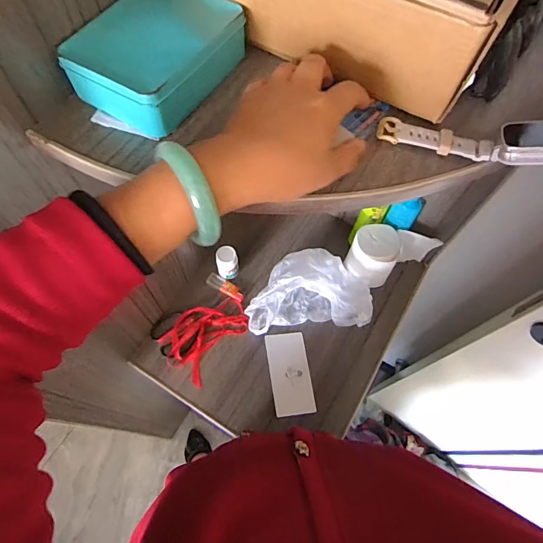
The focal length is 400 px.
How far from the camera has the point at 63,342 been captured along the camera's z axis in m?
0.217

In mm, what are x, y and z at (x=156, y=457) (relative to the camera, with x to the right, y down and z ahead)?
(-380, 613, 1309)

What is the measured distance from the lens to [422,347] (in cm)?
117.7

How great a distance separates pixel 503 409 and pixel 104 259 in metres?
1.092

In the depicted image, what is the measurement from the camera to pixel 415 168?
30.4cm

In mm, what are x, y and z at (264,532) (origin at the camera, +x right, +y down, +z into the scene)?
(-4, 164, 249)

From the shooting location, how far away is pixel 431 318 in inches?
43.79

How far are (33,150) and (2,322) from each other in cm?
18.4

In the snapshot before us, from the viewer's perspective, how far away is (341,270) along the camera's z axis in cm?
71.0

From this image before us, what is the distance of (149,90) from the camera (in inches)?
10.59

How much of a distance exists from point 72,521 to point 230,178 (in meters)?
1.422

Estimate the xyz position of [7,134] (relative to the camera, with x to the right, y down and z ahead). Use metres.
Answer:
(-0.195, -0.101, 0.292)

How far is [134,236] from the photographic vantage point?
21.7 centimetres

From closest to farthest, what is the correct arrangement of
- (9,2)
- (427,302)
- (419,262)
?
(9,2), (419,262), (427,302)

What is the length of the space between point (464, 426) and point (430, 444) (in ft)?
0.602

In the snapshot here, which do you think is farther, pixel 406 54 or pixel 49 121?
pixel 49 121

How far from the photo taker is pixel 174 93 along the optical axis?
0.281 m

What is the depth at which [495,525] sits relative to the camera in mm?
263

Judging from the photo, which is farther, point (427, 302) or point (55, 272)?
point (427, 302)

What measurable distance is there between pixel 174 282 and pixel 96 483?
956mm

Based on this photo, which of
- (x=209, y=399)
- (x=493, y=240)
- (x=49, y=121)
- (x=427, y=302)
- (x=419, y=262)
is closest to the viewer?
(x=49, y=121)

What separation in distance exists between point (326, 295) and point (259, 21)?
421 mm

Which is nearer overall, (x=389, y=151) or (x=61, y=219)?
(x=61, y=219)
